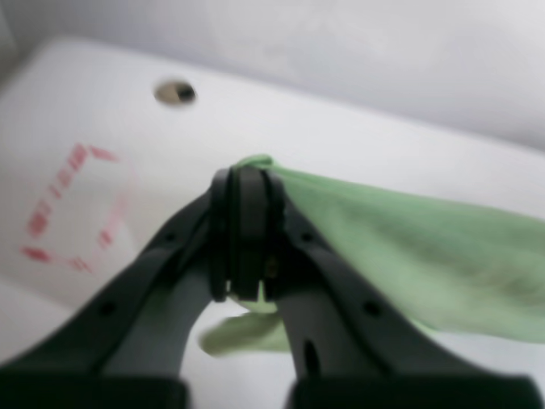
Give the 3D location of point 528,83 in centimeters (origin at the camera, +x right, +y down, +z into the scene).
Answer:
(37.8, -18.0, 49.3)

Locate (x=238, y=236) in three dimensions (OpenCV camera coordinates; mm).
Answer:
(-11, 10, 93)

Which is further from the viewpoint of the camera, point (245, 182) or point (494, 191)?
point (494, 191)

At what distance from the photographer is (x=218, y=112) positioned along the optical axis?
1.429ft

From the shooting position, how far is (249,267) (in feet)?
0.312

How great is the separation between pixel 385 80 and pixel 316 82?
10.9cm

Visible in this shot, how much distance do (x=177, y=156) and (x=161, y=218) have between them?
90 mm

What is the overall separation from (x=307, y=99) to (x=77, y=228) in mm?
374

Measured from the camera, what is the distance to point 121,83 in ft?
1.396

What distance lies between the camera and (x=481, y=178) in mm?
476

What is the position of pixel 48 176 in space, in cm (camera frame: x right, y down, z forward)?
(-25.0, -3.1, 32.1)

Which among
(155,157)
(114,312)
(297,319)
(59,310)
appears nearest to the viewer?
(114,312)

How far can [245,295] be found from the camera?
0.326ft

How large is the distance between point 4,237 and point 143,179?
0.483 feet

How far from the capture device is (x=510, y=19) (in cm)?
42.8

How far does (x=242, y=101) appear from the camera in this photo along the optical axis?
1.506ft

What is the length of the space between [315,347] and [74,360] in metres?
0.052

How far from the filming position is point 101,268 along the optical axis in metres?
0.287

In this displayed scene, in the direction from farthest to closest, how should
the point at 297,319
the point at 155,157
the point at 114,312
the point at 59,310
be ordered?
the point at 155,157
the point at 59,310
the point at 297,319
the point at 114,312

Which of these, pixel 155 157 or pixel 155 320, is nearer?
pixel 155 320

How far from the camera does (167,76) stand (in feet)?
1.489

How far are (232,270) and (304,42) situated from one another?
0.481 meters

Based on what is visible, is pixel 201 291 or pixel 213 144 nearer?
pixel 201 291
